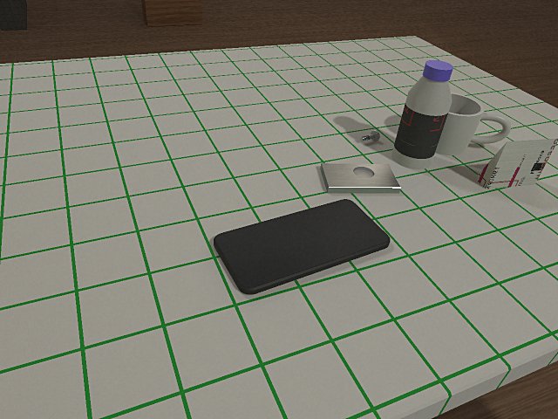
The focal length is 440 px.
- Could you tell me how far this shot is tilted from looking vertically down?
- approximately 52°
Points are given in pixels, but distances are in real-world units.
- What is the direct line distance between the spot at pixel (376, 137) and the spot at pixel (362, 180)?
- approximately 11.0 cm
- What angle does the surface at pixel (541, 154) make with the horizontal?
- approximately 90°
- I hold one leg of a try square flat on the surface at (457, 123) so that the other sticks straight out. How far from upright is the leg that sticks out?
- approximately 89°
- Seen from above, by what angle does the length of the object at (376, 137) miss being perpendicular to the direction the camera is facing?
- approximately 31°
